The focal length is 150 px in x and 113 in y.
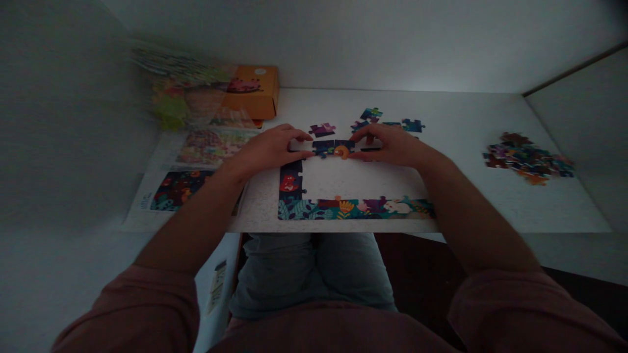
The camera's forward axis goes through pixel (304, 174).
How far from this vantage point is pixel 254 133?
31.9 centimetres

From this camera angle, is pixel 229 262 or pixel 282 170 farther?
pixel 229 262

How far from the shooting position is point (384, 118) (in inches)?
14.13

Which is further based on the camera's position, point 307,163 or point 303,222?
point 307,163

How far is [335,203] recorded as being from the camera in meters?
0.286

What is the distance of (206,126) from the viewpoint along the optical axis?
301 millimetres

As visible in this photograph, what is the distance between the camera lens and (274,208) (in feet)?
0.924

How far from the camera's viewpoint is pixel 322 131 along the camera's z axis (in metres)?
0.343

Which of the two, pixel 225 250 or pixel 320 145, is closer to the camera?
pixel 320 145

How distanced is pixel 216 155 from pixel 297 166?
0.561ft

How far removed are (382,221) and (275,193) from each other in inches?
8.25

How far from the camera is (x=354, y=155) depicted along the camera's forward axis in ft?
1.016

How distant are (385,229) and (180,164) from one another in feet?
1.440

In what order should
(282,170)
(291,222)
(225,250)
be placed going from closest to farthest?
(291,222) < (282,170) < (225,250)

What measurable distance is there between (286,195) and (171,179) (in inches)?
8.90

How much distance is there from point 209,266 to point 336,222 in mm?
581

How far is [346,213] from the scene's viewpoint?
27.9 cm

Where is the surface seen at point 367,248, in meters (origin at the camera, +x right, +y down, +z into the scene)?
(0.165, 0.256, 0.395)

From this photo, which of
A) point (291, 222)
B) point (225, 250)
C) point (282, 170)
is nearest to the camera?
point (291, 222)

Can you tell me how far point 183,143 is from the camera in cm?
32.2

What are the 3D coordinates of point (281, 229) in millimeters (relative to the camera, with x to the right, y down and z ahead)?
(-40, 129, 267)

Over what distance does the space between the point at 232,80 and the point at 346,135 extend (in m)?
0.276

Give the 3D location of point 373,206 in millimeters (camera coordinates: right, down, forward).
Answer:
(131, 79, 286)
